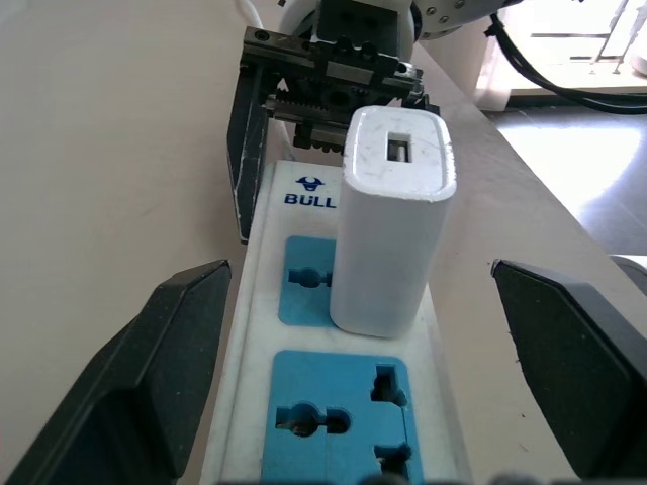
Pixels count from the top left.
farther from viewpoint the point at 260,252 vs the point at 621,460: The point at 260,252
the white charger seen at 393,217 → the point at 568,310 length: 3.6 cm
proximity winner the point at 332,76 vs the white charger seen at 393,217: The white charger seen at 393,217
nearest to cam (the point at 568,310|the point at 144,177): The point at 568,310
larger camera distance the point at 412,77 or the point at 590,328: The point at 412,77
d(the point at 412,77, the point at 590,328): 13.5 cm
